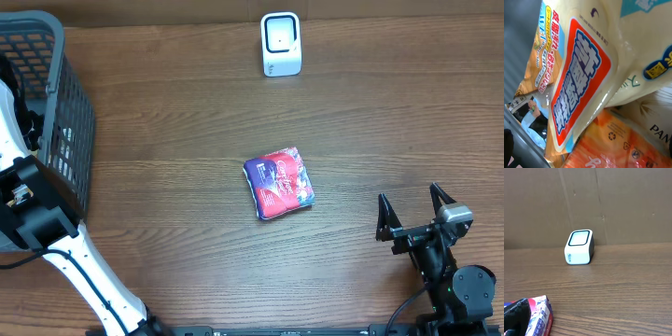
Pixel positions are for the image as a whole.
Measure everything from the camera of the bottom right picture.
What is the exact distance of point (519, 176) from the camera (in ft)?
2.14

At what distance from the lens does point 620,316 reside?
0.31 m

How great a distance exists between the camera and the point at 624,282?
1.323ft

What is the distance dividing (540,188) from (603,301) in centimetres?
53.0

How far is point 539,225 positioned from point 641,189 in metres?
0.48

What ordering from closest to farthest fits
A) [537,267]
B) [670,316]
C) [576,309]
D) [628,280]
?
[670,316] → [576,309] → [628,280] → [537,267]

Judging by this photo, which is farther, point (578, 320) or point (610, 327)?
point (578, 320)

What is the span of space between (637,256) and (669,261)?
0.10 meters

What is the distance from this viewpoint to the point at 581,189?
0.59 m

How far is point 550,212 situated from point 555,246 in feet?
0.54

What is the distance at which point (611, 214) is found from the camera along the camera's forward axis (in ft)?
1.94

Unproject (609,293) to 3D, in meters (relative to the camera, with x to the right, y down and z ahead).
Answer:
(0.055, 0.103, 0.375)

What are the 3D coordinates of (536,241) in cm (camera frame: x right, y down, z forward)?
(-25.3, -5.2, 77.8)

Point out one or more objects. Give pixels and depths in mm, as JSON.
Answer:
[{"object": "brown cardboard wall", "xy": [641, 200], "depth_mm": 531}]

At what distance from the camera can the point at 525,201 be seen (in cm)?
69.5

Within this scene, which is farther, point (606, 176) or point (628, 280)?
point (606, 176)

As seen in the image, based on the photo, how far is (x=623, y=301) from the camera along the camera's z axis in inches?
13.43

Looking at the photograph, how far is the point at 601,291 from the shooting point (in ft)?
1.28
